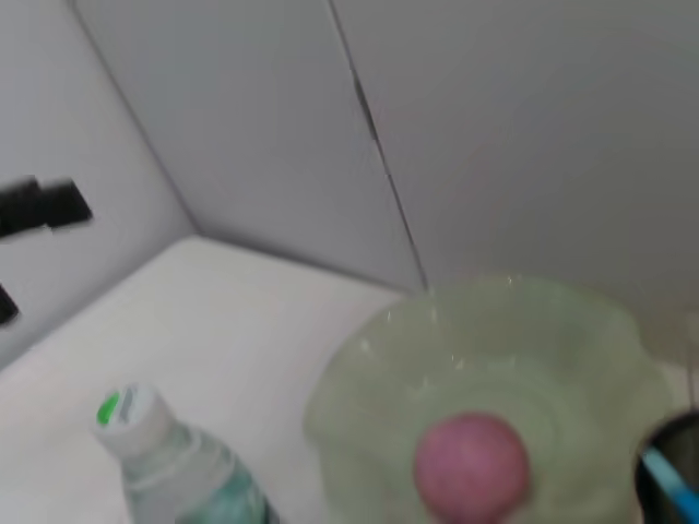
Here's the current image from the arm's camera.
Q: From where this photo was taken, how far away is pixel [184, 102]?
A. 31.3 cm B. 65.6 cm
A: B. 65.6 cm
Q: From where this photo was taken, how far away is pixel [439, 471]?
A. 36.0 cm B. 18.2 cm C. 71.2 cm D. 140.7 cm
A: A. 36.0 cm
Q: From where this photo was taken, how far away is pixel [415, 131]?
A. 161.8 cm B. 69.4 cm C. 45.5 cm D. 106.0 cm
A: C. 45.5 cm
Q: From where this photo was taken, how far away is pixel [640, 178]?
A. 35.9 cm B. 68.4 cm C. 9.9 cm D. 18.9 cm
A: A. 35.9 cm
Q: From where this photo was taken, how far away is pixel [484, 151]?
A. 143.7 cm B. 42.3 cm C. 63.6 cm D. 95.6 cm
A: B. 42.3 cm
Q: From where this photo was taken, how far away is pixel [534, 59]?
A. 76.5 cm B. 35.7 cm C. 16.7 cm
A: B. 35.7 cm
